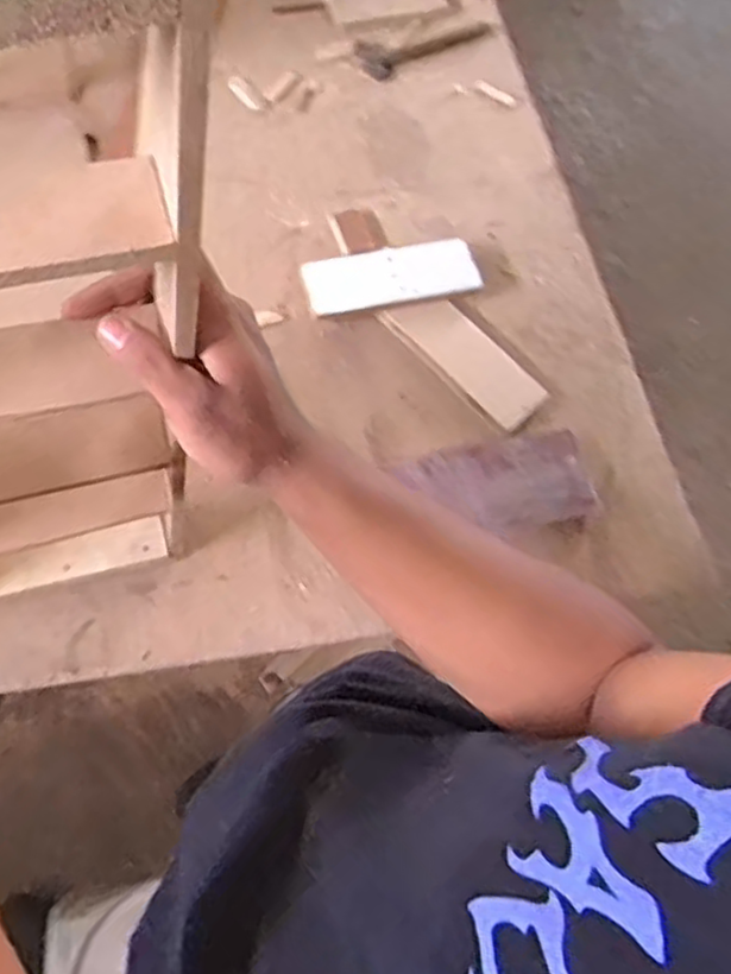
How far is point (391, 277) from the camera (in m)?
0.870
